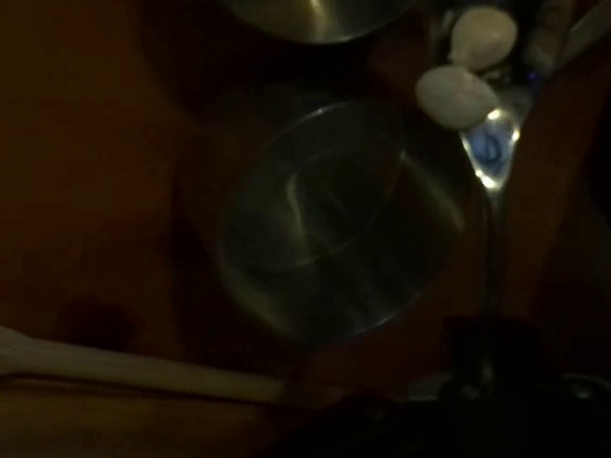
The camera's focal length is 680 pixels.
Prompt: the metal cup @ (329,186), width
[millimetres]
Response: 87mm.

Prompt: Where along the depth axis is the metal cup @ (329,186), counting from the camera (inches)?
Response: 8in.

